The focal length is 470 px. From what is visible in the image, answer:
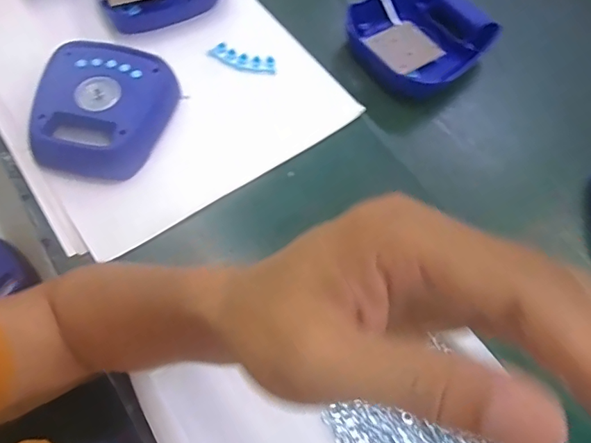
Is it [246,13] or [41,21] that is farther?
[41,21]

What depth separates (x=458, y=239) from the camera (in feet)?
0.473

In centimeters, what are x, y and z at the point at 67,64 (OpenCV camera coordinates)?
(-28.1, -19.2, 55.6)

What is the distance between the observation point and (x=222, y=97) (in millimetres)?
630

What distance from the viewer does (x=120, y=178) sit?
21.26 inches

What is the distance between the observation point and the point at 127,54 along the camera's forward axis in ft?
1.867

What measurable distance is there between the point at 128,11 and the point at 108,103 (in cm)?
16.7

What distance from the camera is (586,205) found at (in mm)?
613

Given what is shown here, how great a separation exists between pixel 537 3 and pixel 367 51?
0.343 meters

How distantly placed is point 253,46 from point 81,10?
0.444 meters

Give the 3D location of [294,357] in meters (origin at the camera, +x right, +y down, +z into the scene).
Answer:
(-0.001, 0.045, 0.153)

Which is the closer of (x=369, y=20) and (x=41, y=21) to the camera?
(x=369, y=20)

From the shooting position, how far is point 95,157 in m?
0.525

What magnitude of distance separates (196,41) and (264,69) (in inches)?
4.17

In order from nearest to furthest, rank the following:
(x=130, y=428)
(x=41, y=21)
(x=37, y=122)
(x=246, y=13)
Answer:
1. (x=37, y=122)
2. (x=130, y=428)
3. (x=246, y=13)
4. (x=41, y=21)

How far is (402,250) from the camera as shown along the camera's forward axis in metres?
0.150

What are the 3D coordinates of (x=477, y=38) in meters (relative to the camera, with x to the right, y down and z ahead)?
(0.239, -0.244, 0.663)

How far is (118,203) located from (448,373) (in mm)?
580

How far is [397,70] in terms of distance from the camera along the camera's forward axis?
25.24 inches

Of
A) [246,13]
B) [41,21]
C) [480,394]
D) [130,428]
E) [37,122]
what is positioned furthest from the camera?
[41,21]

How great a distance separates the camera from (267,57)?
0.633 m

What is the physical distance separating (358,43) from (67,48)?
377 mm

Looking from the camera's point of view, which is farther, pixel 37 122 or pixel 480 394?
pixel 37 122
